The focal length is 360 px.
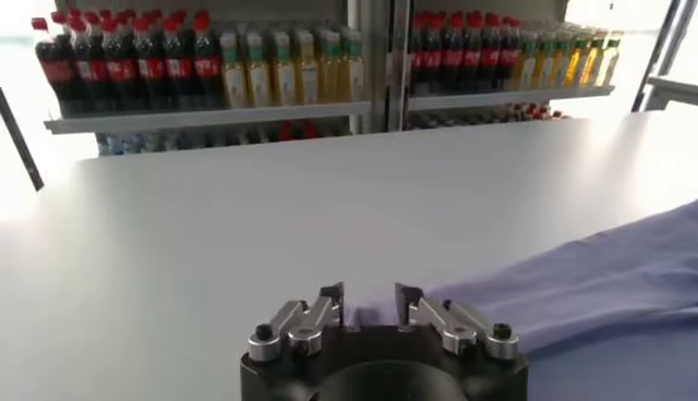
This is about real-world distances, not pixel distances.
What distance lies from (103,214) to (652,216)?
0.605m

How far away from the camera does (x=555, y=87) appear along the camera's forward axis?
4.319 ft

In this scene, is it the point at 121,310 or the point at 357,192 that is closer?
the point at 121,310

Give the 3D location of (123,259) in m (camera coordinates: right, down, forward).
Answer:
(-0.209, 0.050, 0.332)

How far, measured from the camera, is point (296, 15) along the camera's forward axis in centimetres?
130.6

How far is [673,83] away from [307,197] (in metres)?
1.400

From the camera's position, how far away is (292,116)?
3.598 feet

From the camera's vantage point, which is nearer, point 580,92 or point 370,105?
point 370,105

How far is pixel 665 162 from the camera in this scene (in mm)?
543

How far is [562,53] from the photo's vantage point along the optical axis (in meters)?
1.260

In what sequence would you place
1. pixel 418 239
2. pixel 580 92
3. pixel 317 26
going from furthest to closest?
pixel 580 92 > pixel 317 26 > pixel 418 239

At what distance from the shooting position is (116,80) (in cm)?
94.9

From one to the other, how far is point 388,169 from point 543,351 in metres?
0.316

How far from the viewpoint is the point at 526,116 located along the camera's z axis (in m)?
1.476

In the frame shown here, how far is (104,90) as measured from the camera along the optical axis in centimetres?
95.9

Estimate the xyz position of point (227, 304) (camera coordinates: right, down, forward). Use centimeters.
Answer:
(-9.7, 7.8, 28.6)

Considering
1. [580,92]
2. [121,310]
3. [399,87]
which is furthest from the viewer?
[580,92]

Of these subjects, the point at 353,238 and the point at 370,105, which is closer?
the point at 353,238

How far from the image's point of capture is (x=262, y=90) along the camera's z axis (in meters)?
1.056

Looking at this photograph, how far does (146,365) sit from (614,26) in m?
1.810

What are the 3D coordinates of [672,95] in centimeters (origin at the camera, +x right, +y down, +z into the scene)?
(108.8, -37.3, 120.1)

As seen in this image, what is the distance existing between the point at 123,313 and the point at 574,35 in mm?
1545

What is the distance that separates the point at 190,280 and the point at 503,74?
1274mm
